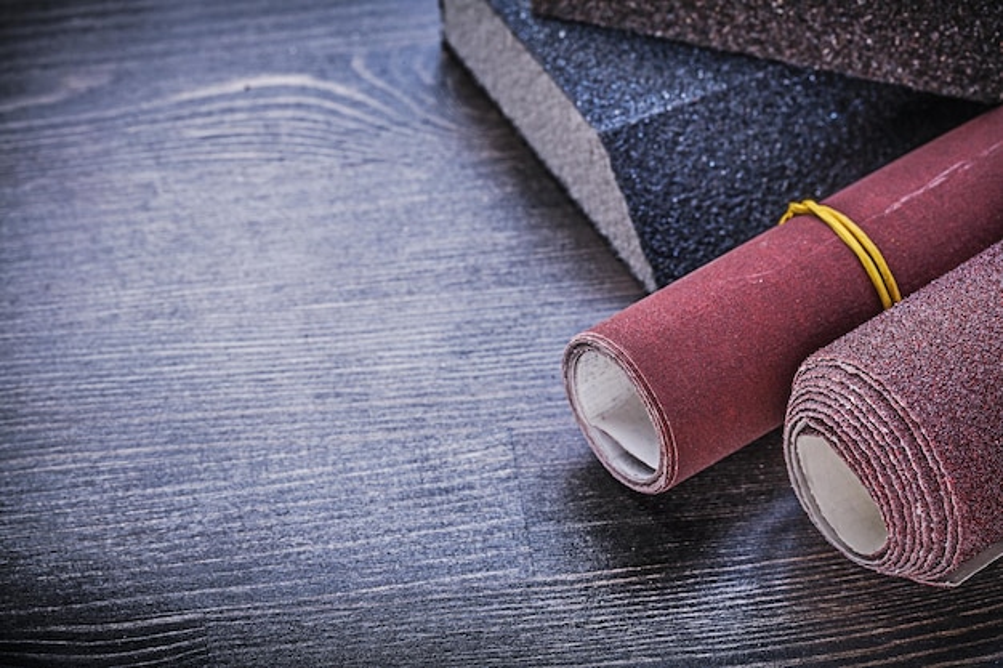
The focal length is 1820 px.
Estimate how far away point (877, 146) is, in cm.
43.9
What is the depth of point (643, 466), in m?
0.388
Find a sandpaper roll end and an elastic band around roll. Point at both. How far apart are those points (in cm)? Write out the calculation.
Sandpaper roll end: at (619, 414), depth ≈ 39.0 cm
Elastic band around roll: at (854, 244), depth ≈ 37.7 cm
Difference in the image plane ≈ 6.0 cm
Depth difference = 39.0 - 37.7 = 1.3 cm
Straight-line distance = √(difference in the image plane² + depth difference²) = √(6.0² + 1.3²) = 6.1 cm
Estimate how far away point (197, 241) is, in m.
0.455
